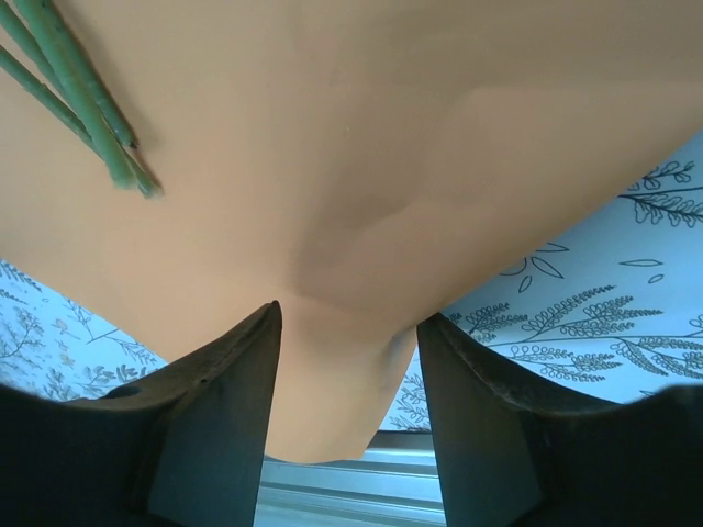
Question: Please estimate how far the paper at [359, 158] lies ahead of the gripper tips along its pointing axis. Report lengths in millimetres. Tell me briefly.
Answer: Estimated 20mm.

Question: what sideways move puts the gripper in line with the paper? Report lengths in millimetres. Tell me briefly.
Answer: Close to 3mm right.

